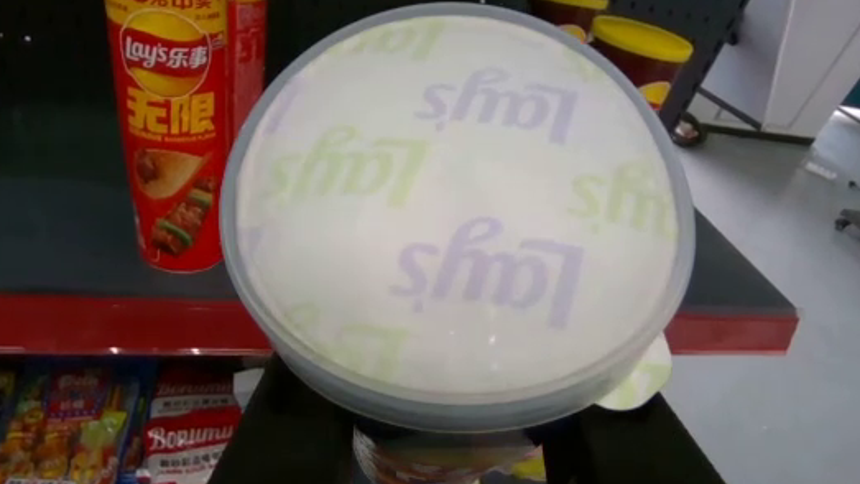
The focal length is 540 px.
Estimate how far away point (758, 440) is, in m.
1.688
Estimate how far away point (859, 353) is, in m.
2.113
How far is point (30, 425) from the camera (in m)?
0.685
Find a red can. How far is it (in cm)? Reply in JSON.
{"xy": [168, 12], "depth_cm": 28.6}
